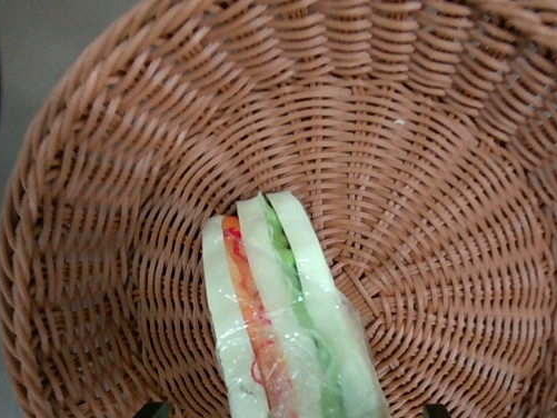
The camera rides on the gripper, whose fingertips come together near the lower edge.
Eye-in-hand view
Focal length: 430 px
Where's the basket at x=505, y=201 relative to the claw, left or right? Pretty sure it's right.
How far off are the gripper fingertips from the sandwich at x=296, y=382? The gap is 2.4cm.
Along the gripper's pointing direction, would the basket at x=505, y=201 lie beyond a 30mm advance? Yep.
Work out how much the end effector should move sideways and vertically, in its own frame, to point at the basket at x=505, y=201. It's 9.7cm to the right and 7.8cm up in the gripper's frame.
